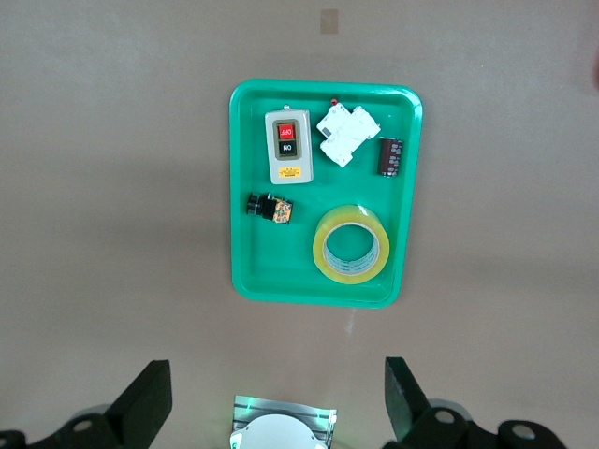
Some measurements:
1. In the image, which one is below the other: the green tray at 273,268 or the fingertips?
the fingertips
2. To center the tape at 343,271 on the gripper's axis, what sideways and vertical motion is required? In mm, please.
72 mm right / 37 mm down
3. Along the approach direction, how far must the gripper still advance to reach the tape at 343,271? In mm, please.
382 mm
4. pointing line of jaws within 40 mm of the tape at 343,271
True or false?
false
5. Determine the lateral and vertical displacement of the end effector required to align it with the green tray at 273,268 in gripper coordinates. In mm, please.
38 mm left / 42 mm down
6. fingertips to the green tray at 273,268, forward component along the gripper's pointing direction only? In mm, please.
431 mm
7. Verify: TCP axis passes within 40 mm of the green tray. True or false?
false
